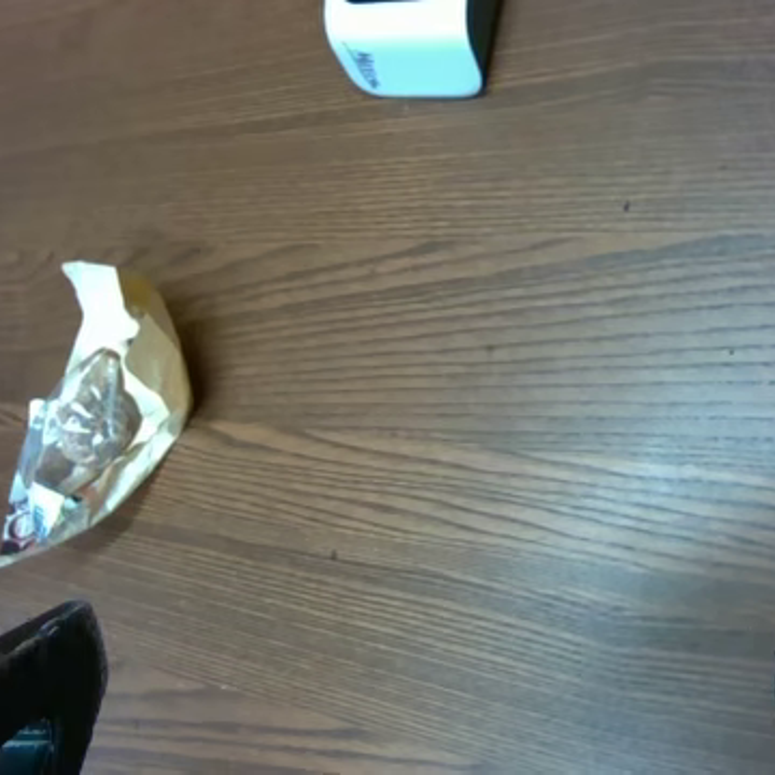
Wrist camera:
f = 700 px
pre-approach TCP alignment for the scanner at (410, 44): Left: 18mm; up: 83mm.
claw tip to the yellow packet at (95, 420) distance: 397mm.
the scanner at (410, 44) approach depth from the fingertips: 369mm.
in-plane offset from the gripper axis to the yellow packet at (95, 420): Left: 214mm; down: 128mm.
